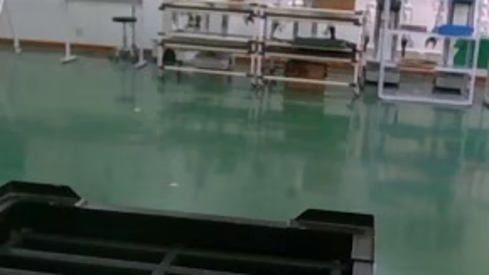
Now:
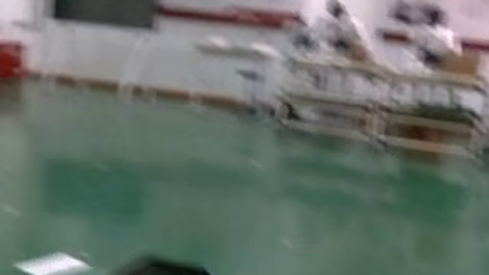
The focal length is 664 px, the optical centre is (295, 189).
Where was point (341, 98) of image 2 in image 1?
[221, 40]
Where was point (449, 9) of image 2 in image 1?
out of view
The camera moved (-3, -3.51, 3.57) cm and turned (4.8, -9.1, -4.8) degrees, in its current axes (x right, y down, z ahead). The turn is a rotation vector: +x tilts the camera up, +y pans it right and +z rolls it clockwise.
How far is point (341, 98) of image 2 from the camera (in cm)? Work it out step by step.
Match in image 1: (221, 40)
Lens distortion: small
Corrected for the turn = (221, 40) rotated by (-4.8, 9.1, 4.8) degrees = (337, 97)
Shift in x = 337 − 341 = -4 px, too small to triangulate
Depth by eye ≈ 706.3 cm
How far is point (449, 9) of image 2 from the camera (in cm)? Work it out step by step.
Match in image 1: out of view, so can't triangulate
Depth by eye ≈ 733.6 cm
